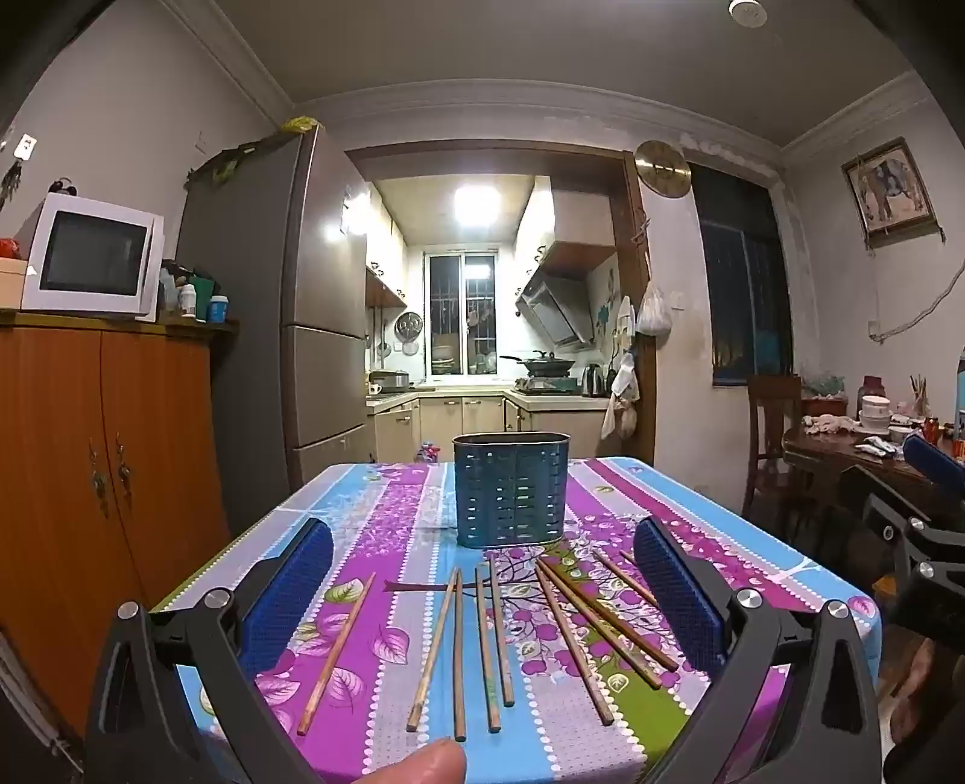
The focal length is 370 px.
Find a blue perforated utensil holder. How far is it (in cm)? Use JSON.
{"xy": [511, 477], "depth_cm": 45.5}
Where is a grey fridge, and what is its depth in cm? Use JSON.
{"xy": [263, 224], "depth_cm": 91.1}
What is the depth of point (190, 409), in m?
0.77
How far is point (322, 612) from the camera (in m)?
0.31
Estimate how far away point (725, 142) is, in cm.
149.2
